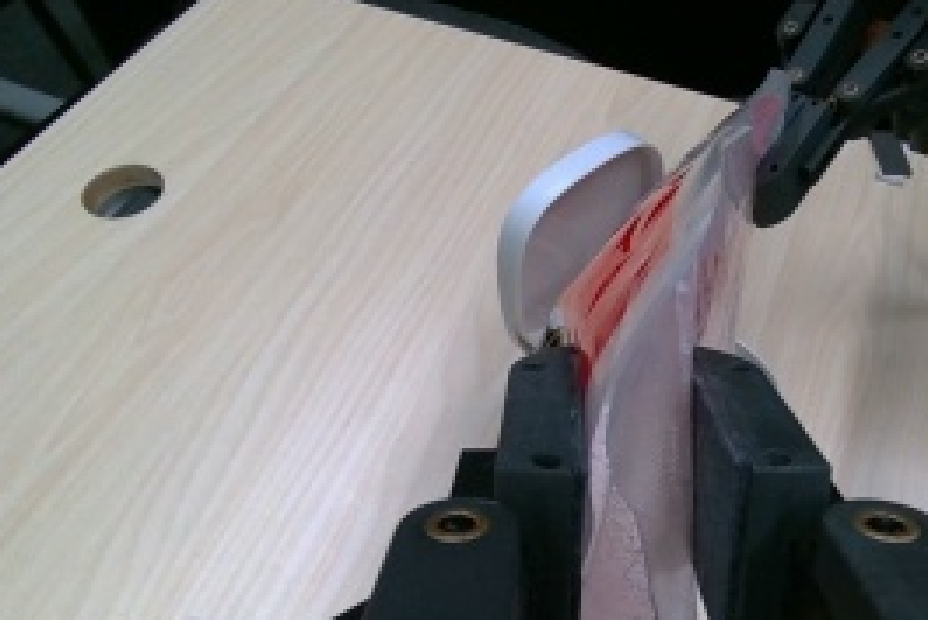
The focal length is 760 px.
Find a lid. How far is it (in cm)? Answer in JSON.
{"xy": [586, 222], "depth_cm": 27.8}
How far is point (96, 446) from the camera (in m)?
0.383
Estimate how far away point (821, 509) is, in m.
0.083
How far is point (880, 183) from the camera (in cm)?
51.6
